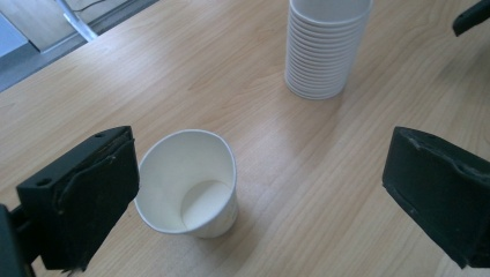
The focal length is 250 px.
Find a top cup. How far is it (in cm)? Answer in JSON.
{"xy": [321, 13], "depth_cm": 20.5}
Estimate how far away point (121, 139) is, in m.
0.08
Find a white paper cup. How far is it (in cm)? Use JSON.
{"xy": [186, 197], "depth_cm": 24.4}
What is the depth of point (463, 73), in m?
0.29
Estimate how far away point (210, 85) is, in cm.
31.9
